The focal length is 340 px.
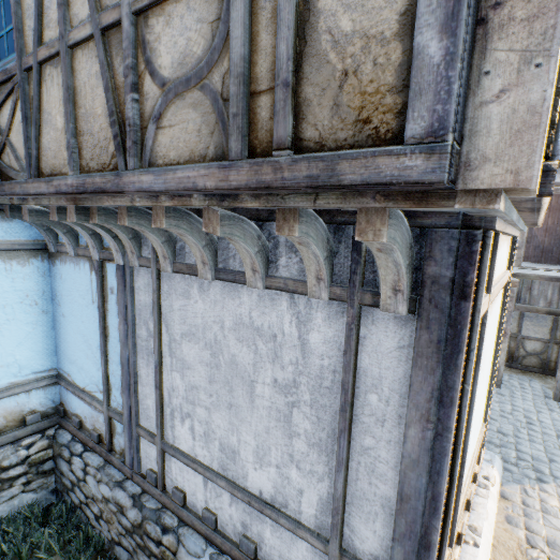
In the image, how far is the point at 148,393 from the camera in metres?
3.54

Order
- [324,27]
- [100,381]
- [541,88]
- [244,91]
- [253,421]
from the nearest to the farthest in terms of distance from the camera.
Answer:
[541,88], [324,27], [244,91], [253,421], [100,381]

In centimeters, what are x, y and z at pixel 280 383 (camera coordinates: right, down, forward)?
(1, 75, 246)

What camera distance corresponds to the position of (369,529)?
83.4 inches

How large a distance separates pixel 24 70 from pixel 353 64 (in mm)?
3018

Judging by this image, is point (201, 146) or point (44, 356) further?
point (44, 356)

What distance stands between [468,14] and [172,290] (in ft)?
8.99

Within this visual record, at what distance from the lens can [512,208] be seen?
5.44ft

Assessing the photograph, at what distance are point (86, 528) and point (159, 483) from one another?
1.58 m

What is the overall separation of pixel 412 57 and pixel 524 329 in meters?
11.1

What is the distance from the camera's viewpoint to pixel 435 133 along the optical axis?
1.12m

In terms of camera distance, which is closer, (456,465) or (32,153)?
(456,465)

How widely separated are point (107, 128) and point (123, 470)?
356 cm

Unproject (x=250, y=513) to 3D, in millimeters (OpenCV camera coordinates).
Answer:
(-237, 1932, 2792)

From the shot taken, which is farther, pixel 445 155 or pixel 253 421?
pixel 253 421

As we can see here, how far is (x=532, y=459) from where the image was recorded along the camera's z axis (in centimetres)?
571

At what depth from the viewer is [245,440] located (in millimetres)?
2747

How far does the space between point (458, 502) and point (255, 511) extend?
1557 mm

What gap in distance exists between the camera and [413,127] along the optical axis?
1.16 m

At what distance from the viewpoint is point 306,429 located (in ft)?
7.73

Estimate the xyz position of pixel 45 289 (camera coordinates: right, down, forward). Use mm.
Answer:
(-3014, 131, 4671)

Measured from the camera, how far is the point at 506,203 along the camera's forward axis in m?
1.36

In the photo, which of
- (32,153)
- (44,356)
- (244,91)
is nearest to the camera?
(244,91)
